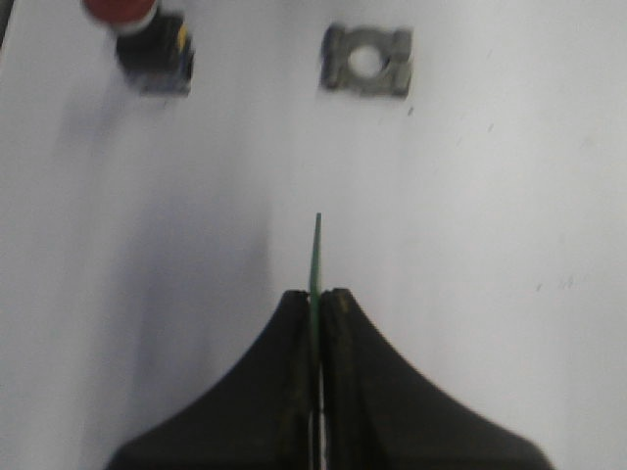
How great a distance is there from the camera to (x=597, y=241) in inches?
10.58

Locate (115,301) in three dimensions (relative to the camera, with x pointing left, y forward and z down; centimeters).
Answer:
(11.5, 27.8, 5.1)

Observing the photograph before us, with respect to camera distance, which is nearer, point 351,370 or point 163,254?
point 351,370

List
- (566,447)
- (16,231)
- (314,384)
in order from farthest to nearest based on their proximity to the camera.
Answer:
(16,231) → (566,447) → (314,384)

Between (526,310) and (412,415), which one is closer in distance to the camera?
(412,415)

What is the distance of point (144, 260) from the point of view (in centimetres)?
28.3

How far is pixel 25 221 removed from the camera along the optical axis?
295 millimetres

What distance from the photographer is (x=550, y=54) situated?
0.301 m

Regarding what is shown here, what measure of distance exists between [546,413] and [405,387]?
0.215m

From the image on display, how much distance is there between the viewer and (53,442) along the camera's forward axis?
0.853 feet

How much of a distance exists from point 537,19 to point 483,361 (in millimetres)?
215

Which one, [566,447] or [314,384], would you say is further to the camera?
[566,447]

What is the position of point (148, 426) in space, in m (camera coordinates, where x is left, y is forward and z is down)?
(0.089, 0.259, 0.114)

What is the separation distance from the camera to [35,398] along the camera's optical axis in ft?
0.875

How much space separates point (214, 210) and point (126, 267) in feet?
0.198

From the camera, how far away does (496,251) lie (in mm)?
271

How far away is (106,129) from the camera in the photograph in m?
0.307

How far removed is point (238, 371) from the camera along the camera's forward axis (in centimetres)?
8.3

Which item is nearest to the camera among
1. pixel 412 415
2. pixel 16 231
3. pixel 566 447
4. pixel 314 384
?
pixel 412 415

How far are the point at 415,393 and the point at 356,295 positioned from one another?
0.650ft

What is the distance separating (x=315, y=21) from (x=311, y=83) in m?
0.046

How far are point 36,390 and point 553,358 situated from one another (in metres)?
0.280

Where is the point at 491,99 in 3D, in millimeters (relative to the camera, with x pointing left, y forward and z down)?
(-108, 296, -70)
